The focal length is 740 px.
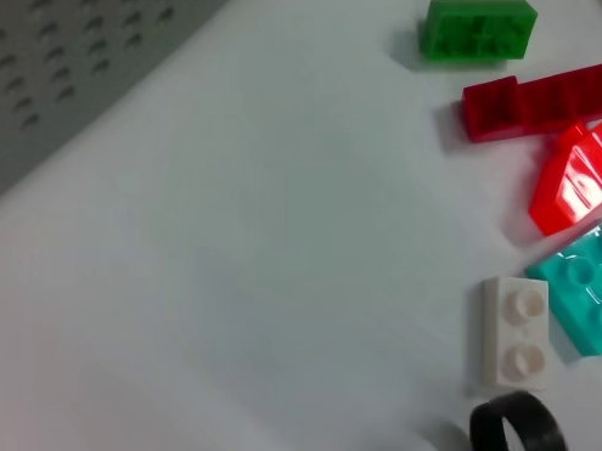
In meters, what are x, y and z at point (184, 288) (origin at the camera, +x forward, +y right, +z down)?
(0.207, -0.033, 0.018)

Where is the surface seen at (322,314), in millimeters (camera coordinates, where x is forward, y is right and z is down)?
(213, 6, 26)

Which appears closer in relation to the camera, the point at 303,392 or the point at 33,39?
the point at 33,39

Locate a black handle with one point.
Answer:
(521,450)

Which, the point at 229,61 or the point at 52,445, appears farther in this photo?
the point at 229,61

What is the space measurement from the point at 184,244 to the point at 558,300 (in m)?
0.11

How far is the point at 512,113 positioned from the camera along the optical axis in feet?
0.73

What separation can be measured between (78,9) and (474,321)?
0.14m

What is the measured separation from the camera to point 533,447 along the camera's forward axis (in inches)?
7.27

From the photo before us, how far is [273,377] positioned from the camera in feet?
0.68

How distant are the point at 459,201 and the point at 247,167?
6.6cm

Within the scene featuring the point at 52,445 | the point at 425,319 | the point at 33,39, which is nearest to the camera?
the point at 33,39

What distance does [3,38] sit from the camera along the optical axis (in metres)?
0.13

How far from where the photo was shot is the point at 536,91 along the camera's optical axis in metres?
0.23

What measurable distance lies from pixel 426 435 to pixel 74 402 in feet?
0.32

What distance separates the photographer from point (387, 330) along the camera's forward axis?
0.707 ft

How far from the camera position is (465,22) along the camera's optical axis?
0.23m

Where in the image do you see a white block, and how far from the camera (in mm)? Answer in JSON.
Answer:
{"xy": [513, 331], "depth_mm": 214}

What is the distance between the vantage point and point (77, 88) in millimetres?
172
